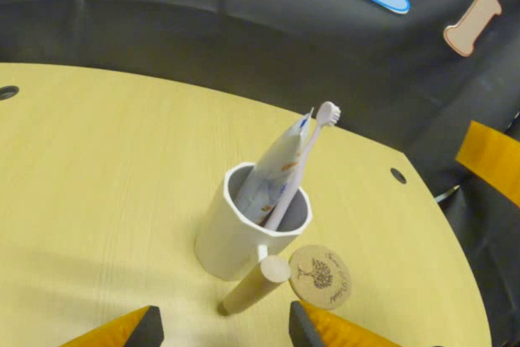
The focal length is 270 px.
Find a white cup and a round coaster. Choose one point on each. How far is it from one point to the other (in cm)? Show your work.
White cup: pixel (233, 244), depth ≈ 22.5 cm
Round coaster: pixel (319, 278), depth ≈ 32.3 cm
Gap across the image ≈ 13.7 cm
Depth gap = 32.3 − 22.5 = 9.8 cm
Total distance = √(gap across the image² + depth gap²) = √(13.7² + 9.8²) = 16.8 cm
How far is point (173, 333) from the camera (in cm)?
22.0
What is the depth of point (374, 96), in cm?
55.3
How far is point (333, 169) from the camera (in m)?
0.517
